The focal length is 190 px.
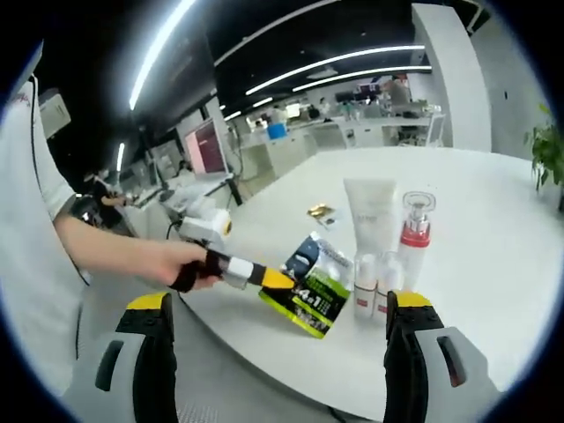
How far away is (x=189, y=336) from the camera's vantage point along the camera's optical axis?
0.254 metres

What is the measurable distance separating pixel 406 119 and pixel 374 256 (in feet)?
9.906

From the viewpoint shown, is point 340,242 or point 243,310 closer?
point 243,310

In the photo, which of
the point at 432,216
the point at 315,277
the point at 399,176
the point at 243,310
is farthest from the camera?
the point at 399,176

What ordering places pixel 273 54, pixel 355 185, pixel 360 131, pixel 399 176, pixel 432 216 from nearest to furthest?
pixel 355 185 < pixel 432 216 < pixel 399 176 < pixel 360 131 < pixel 273 54

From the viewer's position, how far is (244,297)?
33.2 cm

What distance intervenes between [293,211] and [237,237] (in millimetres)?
192

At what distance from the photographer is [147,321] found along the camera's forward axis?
0.065 m

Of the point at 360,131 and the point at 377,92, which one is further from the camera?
the point at 377,92

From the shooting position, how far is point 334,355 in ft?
0.612

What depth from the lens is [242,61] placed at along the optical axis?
2.973 metres

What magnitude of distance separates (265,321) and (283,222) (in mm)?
310

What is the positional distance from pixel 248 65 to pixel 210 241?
454.4 centimetres

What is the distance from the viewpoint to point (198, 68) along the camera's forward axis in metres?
0.434

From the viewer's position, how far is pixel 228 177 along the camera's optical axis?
693 millimetres

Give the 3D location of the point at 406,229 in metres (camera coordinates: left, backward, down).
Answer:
(-0.139, -0.170, 0.018)

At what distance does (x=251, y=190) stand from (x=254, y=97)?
3.329 m

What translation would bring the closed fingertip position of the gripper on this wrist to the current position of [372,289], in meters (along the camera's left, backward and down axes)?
(-0.092, -0.049, 0.030)

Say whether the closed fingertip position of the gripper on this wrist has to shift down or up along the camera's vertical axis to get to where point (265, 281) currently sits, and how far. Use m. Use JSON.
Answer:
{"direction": "down", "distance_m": 0.036}

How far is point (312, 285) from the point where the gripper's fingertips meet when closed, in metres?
0.151

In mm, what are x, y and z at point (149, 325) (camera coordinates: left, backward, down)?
(63, -62, 55)

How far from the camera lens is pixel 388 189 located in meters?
0.171

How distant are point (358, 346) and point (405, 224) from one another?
6.69 inches

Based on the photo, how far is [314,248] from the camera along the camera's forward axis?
30.8 cm

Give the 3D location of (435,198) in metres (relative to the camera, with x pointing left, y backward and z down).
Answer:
(-0.440, -0.388, -0.040)

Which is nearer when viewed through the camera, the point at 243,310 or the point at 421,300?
the point at 421,300

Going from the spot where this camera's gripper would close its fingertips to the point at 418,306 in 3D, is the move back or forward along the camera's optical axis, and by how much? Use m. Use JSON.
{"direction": "back", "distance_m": 0.055}
